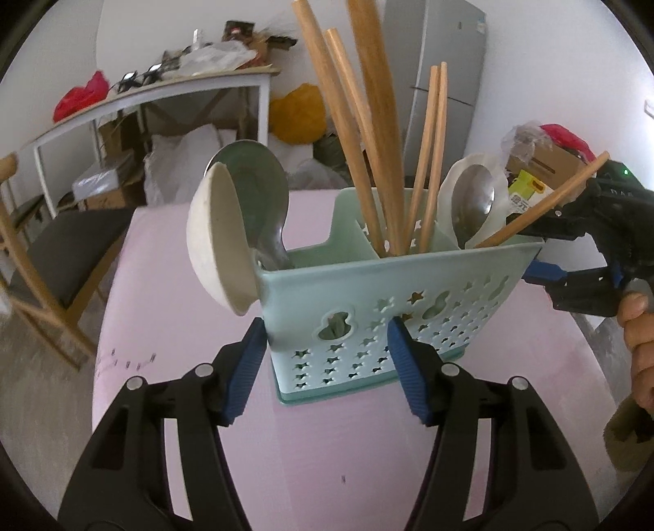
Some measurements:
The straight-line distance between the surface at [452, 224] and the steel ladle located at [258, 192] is 12.8 cm.
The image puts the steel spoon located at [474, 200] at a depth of 15.0 cm.
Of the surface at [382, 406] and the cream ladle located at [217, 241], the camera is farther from the surface at [382, 406].
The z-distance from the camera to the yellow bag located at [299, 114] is 140.4 cm.
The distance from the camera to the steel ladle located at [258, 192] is 12.4 cm.
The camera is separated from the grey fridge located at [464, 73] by 125.5 cm.
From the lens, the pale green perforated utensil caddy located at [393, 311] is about 11.3 cm away.
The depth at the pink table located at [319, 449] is 14.8 cm.
